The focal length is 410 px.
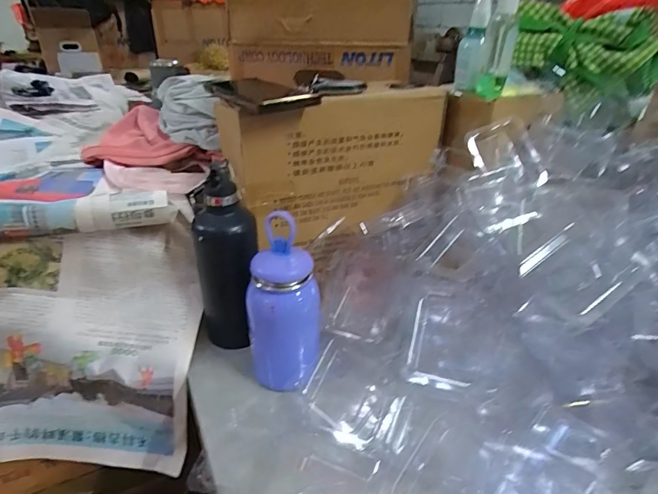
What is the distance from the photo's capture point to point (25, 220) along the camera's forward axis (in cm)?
41.7

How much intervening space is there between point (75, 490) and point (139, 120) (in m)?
0.58

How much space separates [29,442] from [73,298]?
18.7 cm

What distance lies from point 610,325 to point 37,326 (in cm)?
60.4

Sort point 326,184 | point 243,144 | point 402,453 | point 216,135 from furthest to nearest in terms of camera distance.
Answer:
point 216,135 > point 326,184 > point 243,144 > point 402,453

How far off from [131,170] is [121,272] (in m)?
0.17

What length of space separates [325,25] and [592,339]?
0.62 metres

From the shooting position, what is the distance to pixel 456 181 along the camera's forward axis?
19.31 inches

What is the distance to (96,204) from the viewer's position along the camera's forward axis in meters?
0.43

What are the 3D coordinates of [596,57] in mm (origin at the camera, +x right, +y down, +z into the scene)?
(349, -247, 541)

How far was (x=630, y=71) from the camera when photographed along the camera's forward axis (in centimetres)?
52.1

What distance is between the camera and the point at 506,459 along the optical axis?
360mm

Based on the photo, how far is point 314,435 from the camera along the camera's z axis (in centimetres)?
39.7

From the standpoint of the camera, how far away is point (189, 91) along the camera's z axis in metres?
0.61

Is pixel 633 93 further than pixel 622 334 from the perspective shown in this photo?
Yes

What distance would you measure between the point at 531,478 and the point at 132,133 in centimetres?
68.0

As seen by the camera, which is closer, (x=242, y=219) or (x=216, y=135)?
(x=242, y=219)

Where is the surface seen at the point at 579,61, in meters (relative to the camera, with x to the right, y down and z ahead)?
(0.334, -0.246, 0.551)

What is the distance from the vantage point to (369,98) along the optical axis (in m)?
0.52

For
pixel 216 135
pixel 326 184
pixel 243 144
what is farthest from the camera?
pixel 216 135

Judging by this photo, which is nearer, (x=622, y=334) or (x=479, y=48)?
(x=622, y=334)

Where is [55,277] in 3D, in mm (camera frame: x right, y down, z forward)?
(-319, 36, 483)

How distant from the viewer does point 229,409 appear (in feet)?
1.42
